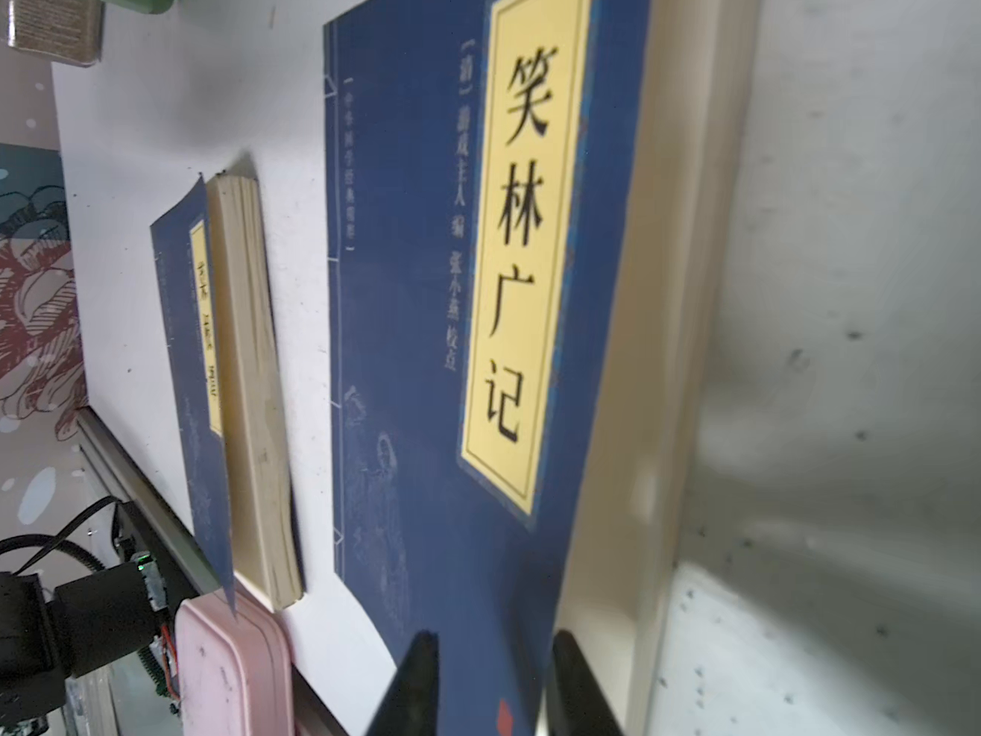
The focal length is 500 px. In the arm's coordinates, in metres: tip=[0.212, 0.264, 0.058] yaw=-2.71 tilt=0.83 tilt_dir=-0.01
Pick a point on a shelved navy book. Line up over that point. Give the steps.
Shelved navy book: at (486, 66)
Going straight down, the gripper lands at: (534, 619)
Error right in the image ≈ -0.018 m
Error up in the image ≈ 0.107 m
Image right, in the arm's axes = (cos(yaw), sin(yaw)) = (cos(-2.71), sin(-2.71)) = (-0.908, -0.418)
Image up, in the arm's axes = (-sin(yaw), cos(yaw)) = (0.418, -0.908)
Move = error right × image right + error up × image up = -0.018 × (-0.908, -0.418) + 0.107 × (0.418, -0.908) = (0.061, -0.090) m
Target = tip + move = (0.212, 0.264) + (0.061, -0.090) = (0.273, 0.174) m
Length of the move = √(0.061² + (-0.090)²) = 0.109 m
Lined up to begin with (within 0.02 m)? 0.109 ≥ 0.02, so no
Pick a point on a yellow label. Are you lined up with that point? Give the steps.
Yellow label: at (540, 13)
Going straight down, the gripper lands at: (534, 619)
Error right in the image ≈ -0.001 m
Error up in the image ≈ 0.110 m
Image right, in the arm's axes = (cos(yaw), sin(yaw)) = (cos(-2.71), sin(-2.71)) = (-0.908, -0.418)
Image up, in the arm's axes = (-sin(yaw), cos(yaw)) = (0.418, -0.908)
Move = error right × image right + error up × image up = -0.001 × (-0.908, -0.418) + 0.110 × (0.418, -0.908) = (0.047, -0.099) m
Target = tip + move = (0.212, 0.264) + (0.047, -0.099) = (0.259, 0.165) m
Length of the move = √(0.047² + (-0.099)²) = 0.110 m
Lined up (within 0.02 m)? 0.110 ≥ 0.02, so no
